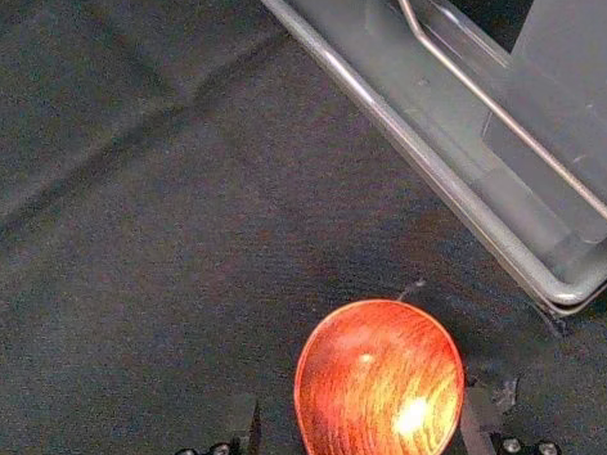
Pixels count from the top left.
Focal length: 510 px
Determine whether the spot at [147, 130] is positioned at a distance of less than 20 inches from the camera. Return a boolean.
true
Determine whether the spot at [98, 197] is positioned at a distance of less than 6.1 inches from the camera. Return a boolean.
false
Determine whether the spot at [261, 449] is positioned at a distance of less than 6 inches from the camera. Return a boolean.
false
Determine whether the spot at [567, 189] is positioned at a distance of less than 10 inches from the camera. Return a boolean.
true
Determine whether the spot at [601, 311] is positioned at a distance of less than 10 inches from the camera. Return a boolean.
true
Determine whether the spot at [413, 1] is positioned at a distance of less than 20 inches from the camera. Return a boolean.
true
